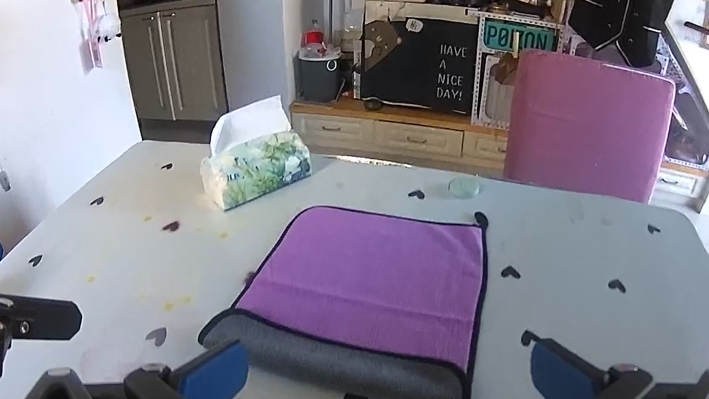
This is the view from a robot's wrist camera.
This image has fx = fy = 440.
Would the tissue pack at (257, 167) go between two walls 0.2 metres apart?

yes

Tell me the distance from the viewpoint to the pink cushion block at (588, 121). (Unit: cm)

178.8 centimetres

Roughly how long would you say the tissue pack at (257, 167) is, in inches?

7.4 inches

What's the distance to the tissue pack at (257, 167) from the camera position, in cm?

68.4 centimetres

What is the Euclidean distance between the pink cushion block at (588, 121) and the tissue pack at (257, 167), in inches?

63.3 inches

